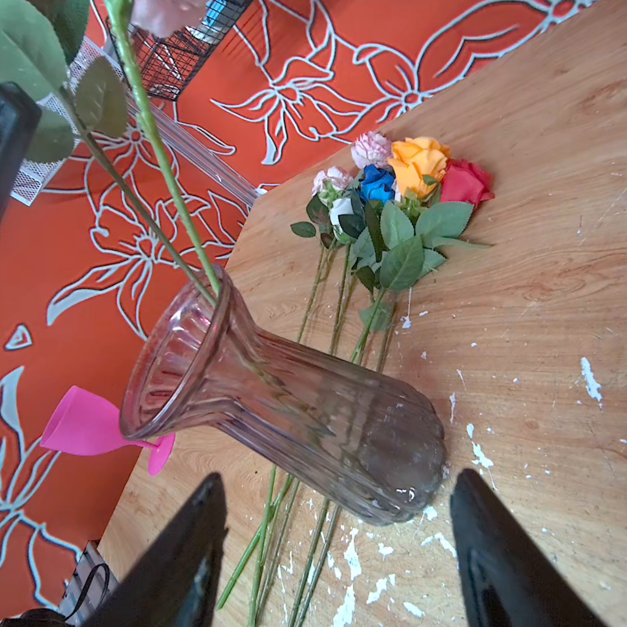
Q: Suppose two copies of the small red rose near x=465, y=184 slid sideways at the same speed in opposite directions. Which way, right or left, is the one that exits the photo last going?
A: Left
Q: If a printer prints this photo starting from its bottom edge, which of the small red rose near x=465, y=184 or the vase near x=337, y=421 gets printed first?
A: The vase
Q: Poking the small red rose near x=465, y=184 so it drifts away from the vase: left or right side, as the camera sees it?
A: Left
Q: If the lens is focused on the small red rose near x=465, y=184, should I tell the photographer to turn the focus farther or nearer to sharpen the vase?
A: Nearer
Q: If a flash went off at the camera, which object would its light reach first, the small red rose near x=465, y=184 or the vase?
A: The vase
